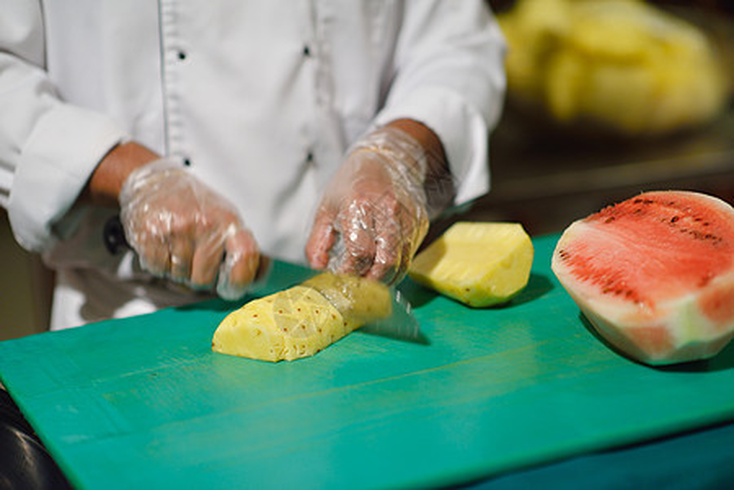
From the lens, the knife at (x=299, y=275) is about 1116 millimetres away.
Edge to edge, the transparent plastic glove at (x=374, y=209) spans 102 millimetres.
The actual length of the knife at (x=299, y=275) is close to 306 millimetres.
